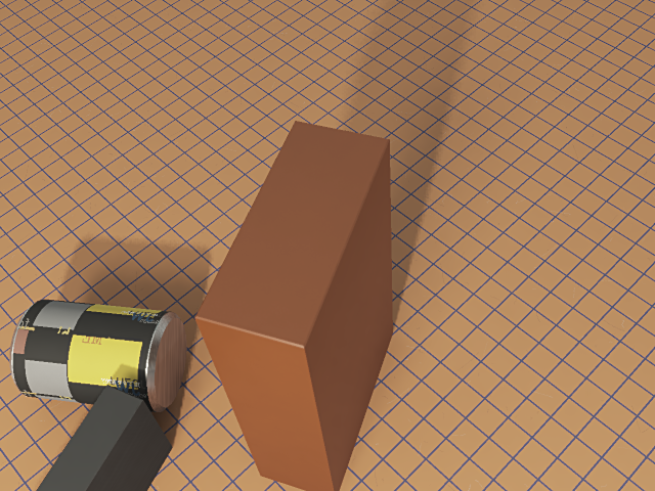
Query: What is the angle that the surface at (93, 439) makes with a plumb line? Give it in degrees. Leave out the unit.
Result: 90
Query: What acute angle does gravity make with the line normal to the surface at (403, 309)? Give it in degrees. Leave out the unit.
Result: 0
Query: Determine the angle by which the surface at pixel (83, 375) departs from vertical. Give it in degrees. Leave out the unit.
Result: 39
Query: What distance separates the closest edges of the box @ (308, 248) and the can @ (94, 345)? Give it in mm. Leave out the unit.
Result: 80
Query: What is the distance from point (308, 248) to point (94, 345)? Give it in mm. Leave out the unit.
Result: 226
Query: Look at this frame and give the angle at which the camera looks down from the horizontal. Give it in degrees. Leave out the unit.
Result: 54
